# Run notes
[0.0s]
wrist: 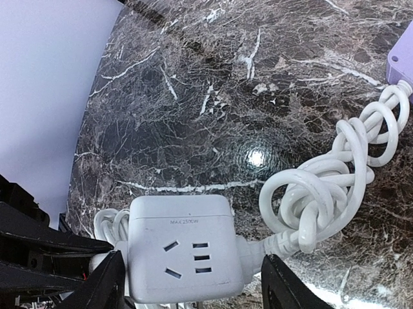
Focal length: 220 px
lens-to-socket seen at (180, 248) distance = 98 mm
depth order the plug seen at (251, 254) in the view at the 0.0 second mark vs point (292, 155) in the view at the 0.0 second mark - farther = Point (292, 155) in the view at the 0.0 second mark
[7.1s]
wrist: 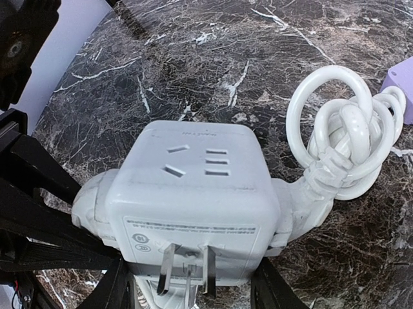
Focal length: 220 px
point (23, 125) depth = 110 mm
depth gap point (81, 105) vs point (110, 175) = 283 mm
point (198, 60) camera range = 285 mm
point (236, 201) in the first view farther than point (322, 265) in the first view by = 65 mm
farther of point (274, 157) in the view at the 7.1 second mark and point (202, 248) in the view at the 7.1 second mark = Point (274, 157) in the view at the 7.1 second mark
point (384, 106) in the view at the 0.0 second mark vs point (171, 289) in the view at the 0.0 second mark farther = Point (384, 106) in the view at the 0.0 second mark
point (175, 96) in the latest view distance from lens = 275 mm
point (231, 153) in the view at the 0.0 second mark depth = 228 mm
